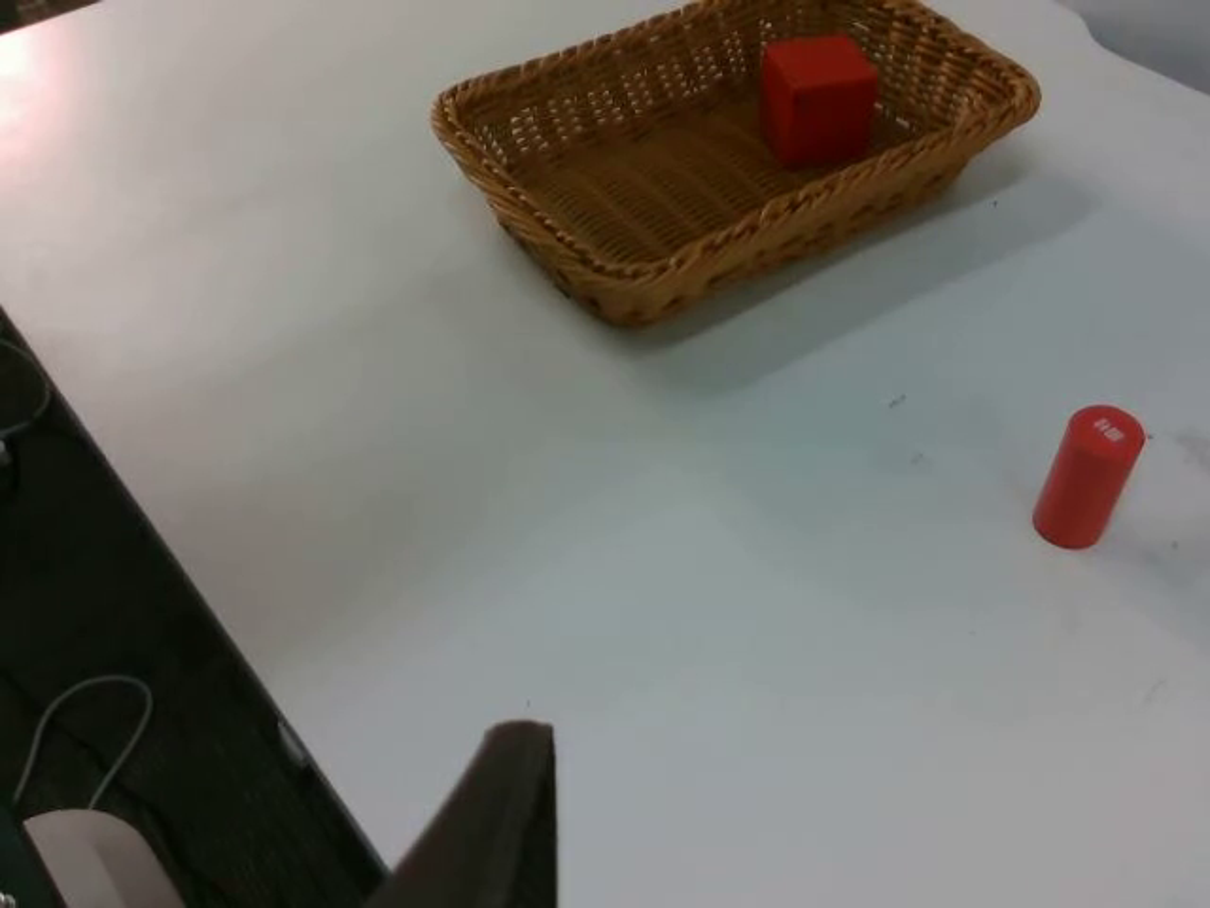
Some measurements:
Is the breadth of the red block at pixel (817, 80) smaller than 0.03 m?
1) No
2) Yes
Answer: 1
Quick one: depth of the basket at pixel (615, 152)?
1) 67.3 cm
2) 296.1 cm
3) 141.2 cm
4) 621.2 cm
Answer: 1
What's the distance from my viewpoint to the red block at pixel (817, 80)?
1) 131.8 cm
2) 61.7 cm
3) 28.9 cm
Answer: 2
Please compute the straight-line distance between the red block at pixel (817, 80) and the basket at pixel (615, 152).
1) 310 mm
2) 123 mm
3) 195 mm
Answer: 2
